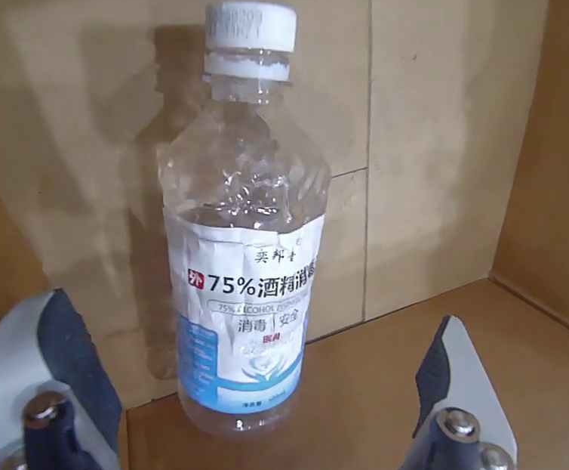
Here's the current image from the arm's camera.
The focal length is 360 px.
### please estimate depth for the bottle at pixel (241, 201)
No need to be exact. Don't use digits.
thirteen centimetres

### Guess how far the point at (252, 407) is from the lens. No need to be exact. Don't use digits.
sixteen centimetres

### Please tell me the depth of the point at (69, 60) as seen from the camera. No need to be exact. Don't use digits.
fourteen centimetres

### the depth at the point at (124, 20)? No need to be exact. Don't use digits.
fifteen centimetres

